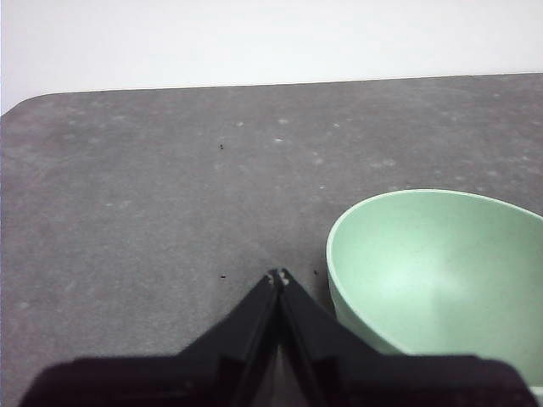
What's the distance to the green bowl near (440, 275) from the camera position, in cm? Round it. 27 cm.
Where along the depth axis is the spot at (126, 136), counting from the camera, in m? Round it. 0.55 m.
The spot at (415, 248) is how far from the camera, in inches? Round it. 11 in.
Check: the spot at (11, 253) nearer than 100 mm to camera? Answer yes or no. No.
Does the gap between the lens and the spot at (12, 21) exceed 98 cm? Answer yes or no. No.
